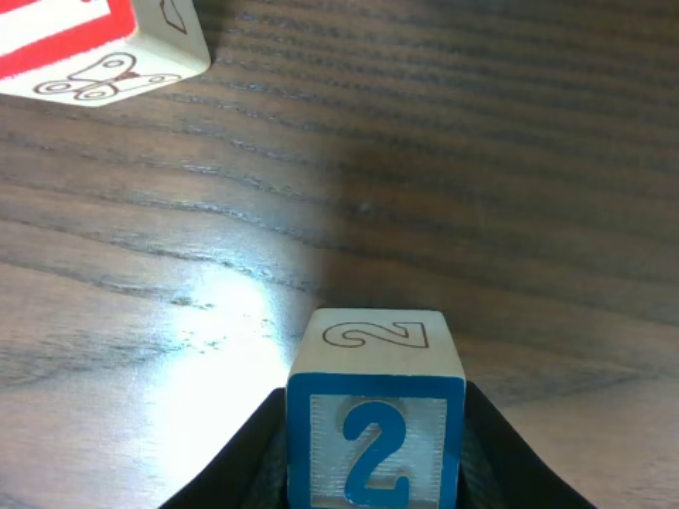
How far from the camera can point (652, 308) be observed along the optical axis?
99 millimetres

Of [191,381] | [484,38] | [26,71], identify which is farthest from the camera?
[191,381]

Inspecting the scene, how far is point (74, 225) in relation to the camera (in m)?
0.106

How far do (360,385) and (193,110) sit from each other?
0.066m

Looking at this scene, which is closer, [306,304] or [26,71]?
[26,71]

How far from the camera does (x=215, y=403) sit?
11.3 centimetres

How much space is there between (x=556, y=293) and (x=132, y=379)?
10.2 centimetres

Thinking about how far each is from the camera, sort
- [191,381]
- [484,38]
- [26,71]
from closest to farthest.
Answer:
1. [26,71]
2. [484,38]
3. [191,381]

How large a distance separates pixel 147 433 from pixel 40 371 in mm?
30

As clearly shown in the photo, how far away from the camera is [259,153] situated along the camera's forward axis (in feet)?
0.326

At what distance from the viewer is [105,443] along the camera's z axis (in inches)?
4.65

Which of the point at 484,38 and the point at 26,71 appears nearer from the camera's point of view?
the point at 26,71

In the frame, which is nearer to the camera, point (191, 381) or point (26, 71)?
point (26, 71)

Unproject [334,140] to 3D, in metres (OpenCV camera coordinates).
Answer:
(-0.001, -0.024, 0.097)

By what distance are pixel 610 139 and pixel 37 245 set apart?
0.421ft

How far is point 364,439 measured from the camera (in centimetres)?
7.6

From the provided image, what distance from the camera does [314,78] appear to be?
0.095 meters

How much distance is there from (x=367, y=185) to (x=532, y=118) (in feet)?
0.122

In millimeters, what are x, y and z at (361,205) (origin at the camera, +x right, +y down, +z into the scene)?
(5, -11, 100)

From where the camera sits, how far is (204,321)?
0.357 feet

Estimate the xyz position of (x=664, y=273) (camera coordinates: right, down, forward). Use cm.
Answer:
(7.2, 0.4, 9.7)

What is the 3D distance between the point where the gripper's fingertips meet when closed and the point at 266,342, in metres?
0.030

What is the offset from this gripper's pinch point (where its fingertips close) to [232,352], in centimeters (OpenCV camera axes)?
(-3.0, -1.1, 1.5)

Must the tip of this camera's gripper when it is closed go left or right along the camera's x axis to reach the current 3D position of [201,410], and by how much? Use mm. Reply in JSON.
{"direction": "left", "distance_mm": 39}

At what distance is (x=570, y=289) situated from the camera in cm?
10.0

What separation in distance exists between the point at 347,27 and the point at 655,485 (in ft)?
0.425

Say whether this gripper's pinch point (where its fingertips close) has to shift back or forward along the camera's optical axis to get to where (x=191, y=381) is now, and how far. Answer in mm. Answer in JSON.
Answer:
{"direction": "forward", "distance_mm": 17}
